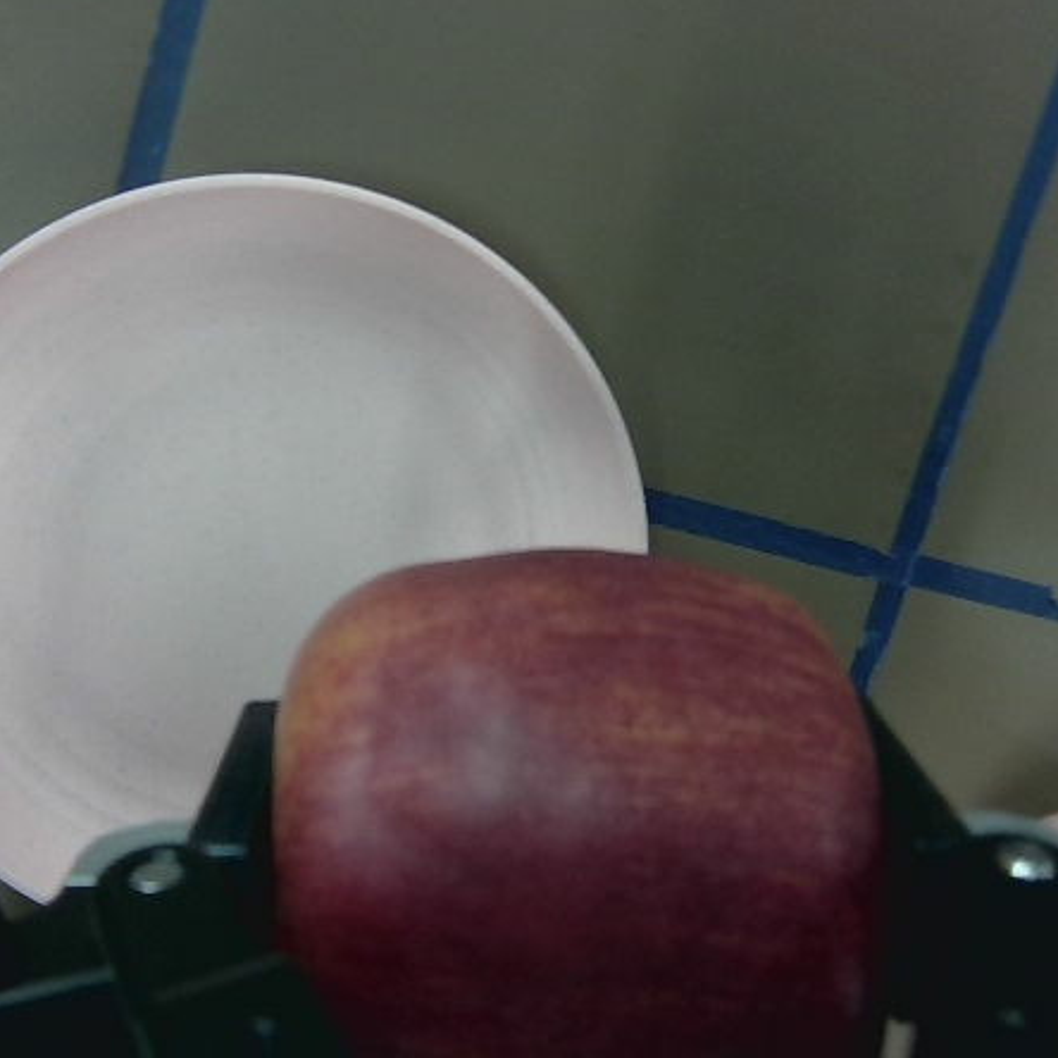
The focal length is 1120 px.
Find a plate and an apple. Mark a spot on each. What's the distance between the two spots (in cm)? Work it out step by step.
Plate: at (232, 396), depth ≈ 29.0 cm
Apple: at (577, 830), depth ≈ 11.1 cm
Gap in the image plane ≈ 9.2 cm
Depth gap = 29.0 - 11.1 = 17.9 cm
Straight-line distance = √(gap in the image plane² + depth gap²) = √(9.2² + 17.9²) = 20.1 cm
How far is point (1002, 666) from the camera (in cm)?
35.0
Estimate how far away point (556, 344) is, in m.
0.28
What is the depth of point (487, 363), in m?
0.29
